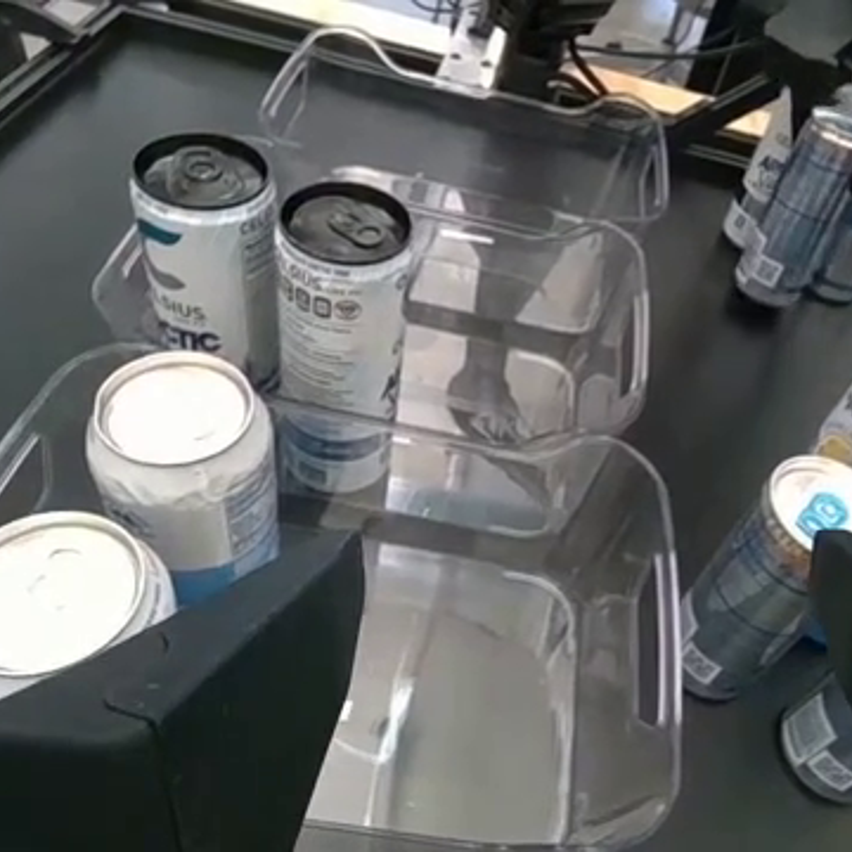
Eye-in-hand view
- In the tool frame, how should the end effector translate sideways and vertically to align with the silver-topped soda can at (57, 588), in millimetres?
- 150 millimetres left; 64 millimetres down
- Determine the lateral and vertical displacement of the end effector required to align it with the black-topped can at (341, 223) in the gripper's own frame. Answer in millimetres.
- 87 millimetres left; 30 millimetres up
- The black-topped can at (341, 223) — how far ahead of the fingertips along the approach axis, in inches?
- 8.7 inches
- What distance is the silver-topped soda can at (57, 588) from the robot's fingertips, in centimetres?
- 19.0 centimetres
